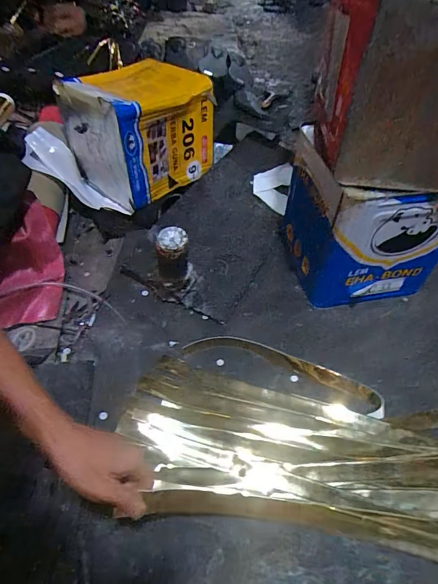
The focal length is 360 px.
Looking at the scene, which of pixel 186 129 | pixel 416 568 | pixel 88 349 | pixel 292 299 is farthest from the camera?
pixel 186 129

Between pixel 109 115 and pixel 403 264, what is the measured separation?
23.95 inches

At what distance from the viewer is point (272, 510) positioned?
1.636ft

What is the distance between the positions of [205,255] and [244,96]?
53.0 centimetres

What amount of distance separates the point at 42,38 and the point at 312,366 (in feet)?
4.488

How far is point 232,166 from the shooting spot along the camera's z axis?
36.45 inches

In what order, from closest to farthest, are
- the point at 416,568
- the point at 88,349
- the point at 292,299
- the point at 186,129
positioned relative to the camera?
the point at 416,568 < the point at 88,349 < the point at 292,299 < the point at 186,129

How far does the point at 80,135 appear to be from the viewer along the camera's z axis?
0.791m

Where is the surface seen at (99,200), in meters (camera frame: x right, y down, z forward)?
(-0.276, -0.213, 0.826)

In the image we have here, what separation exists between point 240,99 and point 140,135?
0.426 m

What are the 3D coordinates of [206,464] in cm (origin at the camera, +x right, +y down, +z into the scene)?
(-1.8, 25.3, 52.3)

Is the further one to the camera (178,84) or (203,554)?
(178,84)

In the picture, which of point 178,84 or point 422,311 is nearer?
point 422,311

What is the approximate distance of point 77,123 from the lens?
77.1 cm

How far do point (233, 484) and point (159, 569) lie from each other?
142mm

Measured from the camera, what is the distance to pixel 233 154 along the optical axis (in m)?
0.951

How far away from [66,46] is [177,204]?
79.9 cm

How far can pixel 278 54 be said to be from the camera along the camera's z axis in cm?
158.4

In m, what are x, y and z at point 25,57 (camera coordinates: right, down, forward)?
(-0.642, -0.779, 1.183)

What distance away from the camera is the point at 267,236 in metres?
0.786

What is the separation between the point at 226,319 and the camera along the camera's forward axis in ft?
2.228

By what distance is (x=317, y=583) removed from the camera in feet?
1.485

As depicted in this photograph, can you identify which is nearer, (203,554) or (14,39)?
(203,554)
